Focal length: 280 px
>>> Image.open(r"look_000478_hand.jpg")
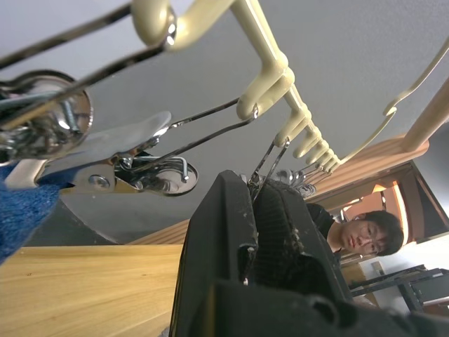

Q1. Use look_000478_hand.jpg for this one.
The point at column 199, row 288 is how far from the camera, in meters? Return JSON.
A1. {"value_m": 0.061}

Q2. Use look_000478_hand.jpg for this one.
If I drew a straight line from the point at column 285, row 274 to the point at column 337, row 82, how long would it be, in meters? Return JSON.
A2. {"value_m": 0.577}

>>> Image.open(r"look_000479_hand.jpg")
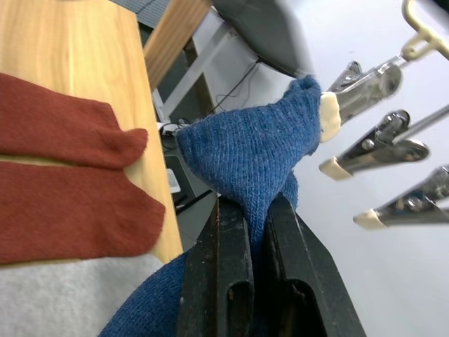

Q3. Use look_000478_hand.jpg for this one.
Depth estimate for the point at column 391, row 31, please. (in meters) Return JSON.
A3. {"value_m": 0.483}

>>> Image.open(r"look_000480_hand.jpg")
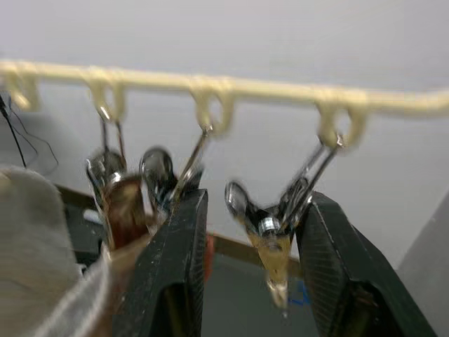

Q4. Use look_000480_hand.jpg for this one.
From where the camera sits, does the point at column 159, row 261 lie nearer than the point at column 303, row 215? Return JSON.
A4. {"value": true}

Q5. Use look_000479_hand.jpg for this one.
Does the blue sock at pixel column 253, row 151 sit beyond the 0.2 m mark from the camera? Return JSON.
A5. {"value": false}

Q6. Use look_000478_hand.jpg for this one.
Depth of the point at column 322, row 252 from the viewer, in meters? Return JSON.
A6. {"value_m": 0.064}

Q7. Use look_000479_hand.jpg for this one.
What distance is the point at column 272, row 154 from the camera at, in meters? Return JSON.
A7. {"value_m": 0.086}

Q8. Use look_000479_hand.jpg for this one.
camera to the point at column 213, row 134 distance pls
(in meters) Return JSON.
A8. {"value_m": 0.089}

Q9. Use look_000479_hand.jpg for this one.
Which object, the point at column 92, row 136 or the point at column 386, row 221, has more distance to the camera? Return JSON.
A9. {"value": "point at column 92, row 136"}

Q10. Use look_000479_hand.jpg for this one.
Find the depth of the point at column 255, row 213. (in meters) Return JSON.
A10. {"value_m": 0.077}

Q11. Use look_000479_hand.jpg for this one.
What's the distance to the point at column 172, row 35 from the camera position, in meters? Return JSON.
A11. {"value_m": 0.403}

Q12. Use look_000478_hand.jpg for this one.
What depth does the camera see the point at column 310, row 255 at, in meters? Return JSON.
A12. {"value_m": 0.062}

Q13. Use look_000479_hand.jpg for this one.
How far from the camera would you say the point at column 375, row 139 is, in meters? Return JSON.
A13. {"value_m": 0.157}

